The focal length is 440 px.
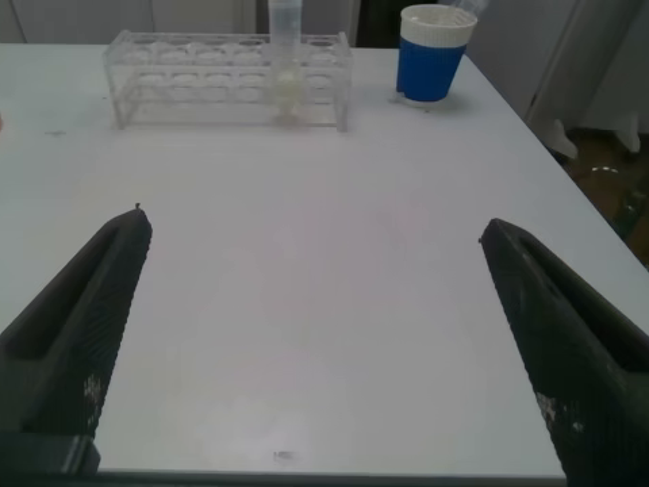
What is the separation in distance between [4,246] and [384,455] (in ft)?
0.969

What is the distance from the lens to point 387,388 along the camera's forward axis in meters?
0.246

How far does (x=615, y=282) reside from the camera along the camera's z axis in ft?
1.067

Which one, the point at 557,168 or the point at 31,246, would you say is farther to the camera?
the point at 557,168

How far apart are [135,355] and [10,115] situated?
366mm

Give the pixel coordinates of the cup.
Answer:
(433, 54)

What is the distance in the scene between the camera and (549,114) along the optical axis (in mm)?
1682

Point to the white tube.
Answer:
(284, 57)

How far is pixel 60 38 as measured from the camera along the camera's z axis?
1.231m

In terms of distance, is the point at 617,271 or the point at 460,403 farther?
the point at 617,271

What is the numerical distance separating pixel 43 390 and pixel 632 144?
7.174ft

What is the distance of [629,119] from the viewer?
1.861 m

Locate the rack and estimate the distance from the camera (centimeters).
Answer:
(188, 83), 44.6 centimeters

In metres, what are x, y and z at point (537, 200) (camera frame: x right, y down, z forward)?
(0.179, -0.036, 0.391)

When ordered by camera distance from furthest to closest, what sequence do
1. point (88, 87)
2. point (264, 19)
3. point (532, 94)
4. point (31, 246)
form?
1. point (532, 94)
2. point (264, 19)
3. point (88, 87)
4. point (31, 246)

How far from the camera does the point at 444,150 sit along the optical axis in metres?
0.443

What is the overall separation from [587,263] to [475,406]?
16.2 centimetres

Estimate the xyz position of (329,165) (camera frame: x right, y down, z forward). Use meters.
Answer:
(0.003, -0.072, 0.409)

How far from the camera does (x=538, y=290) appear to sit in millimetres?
100

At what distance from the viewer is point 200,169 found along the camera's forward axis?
0.389 meters
